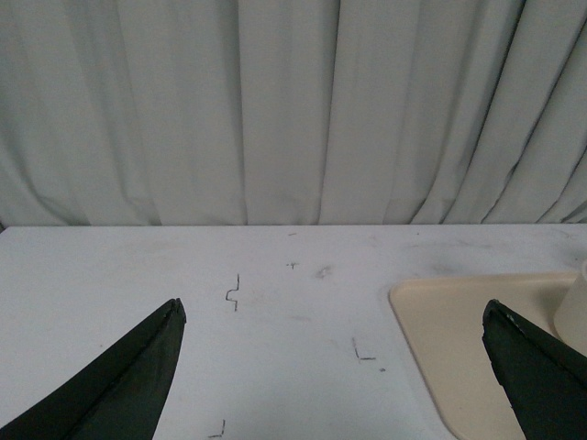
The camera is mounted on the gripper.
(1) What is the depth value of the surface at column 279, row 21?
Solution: In this image, the depth of the surface at column 279, row 21 is roughly 42.6 cm.
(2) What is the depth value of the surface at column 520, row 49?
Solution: In this image, the depth of the surface at column 520, row 49 is roughly 45.6 cm.
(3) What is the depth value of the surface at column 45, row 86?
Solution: In this image, the depth of the surface at column 45, row 86 is roughly 45.3 cm.
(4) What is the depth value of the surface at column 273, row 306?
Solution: In this image, the depth of the surface at column 273, row 306 is roughly 45.8 cm.
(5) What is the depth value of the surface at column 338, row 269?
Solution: In this image, the depth of the surface at column 338, row 269 is roughly 52.4 cm.
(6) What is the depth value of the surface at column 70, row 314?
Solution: In this image, the depth of the surface at column 70, row 314 is roughly 43.9 cm.
